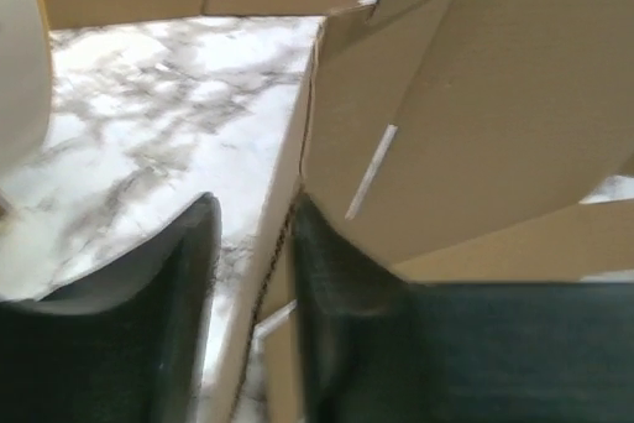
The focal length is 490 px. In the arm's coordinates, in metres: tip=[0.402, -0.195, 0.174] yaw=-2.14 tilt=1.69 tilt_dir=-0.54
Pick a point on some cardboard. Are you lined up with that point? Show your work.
Cardboard: at (466, 104)
Spot straight below the gripper: (187, 391)
Gap right in the picture ≈ 0.097 m
Gap up in the picture ≈ 0.073 m
Picture right, in the arm's axes = (cos(yaw), sin(yaw)) = (cos(-2.14), sin(-2.14)) = (-0.539, -0.842)
Picture up, in the arm's axes = (-sin(yaw), cos(yaw)) = (0.842, -0.539)
Move = gap right * picture right + gap up * picture up = 0.097 * (-0.539, -0.842) + 0.073 * (0.842, -0.539) = (0.009, -0.121) m
Target = tip + move = (0.402, -0.195) + (0.009, -0.121) = (0.411, -0.316) m
Length of the move = sqrt(0.009^2 + (-0.121)^2) = 0.121 m
Lined up (within 0.02 m)? 0.121 >= 0.02, so no
